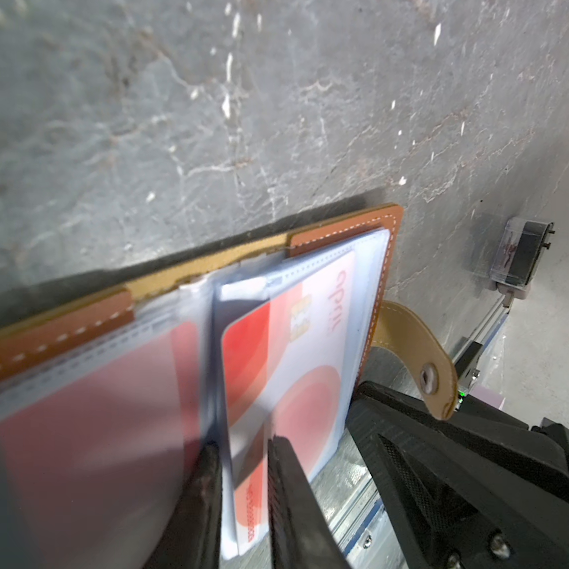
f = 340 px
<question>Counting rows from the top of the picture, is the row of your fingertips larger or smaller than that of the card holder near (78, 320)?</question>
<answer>larger</answer>
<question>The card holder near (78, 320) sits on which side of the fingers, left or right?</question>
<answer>left</answer>
